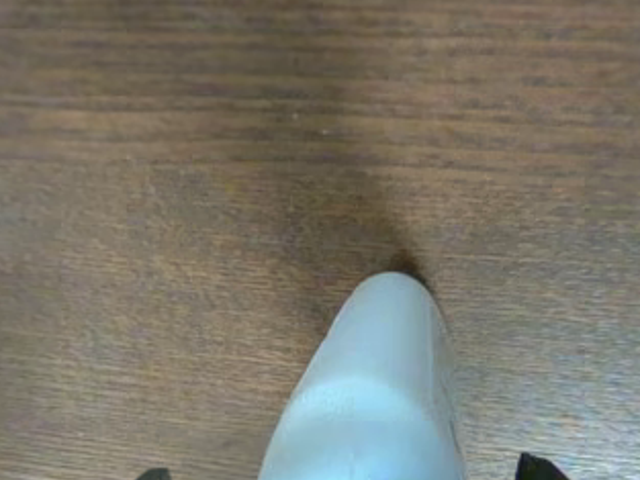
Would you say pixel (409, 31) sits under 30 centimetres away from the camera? yes
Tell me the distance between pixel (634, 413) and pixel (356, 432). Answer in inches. My estimate is 4.2 inches.
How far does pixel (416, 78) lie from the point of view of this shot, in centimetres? I'd say 16.9 centimetres.
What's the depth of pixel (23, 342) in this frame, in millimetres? The camera is 197 millimetres from pixel (23, 342).
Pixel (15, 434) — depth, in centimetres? Somewhere near 20.1 centimetres.
